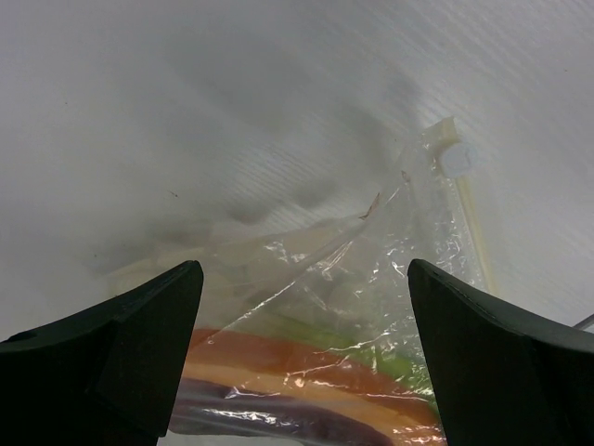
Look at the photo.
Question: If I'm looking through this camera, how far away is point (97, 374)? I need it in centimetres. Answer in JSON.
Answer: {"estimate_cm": 7.6}

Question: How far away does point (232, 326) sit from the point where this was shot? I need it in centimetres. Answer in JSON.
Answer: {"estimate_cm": 27.6}

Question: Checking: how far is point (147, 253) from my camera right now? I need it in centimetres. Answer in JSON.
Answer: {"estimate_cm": 25.4}

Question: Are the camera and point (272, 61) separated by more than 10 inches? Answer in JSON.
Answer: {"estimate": false}

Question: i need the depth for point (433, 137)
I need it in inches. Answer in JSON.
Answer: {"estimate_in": 7.7}

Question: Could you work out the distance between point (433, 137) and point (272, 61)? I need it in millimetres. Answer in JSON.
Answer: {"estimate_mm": 94}

